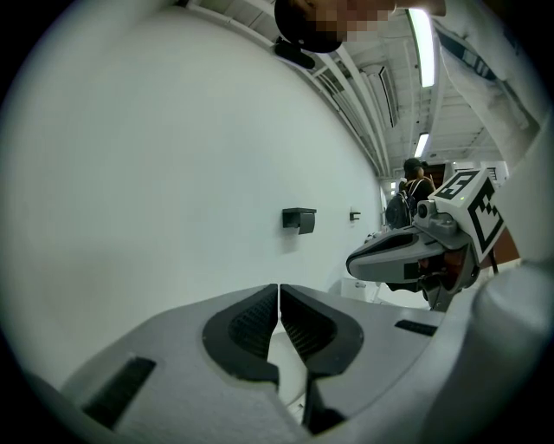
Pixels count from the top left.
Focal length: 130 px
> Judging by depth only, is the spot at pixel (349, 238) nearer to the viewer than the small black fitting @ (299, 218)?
Nope.
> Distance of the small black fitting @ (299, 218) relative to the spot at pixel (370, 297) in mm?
About 883 mm.
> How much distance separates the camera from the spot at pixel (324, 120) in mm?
About 1120 mm.
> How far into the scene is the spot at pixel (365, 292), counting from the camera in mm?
About 765 mm.
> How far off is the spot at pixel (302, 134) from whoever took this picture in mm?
About 836 mm.
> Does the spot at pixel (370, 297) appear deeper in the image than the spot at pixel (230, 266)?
Yep.
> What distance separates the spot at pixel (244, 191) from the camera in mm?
About 536 mm.
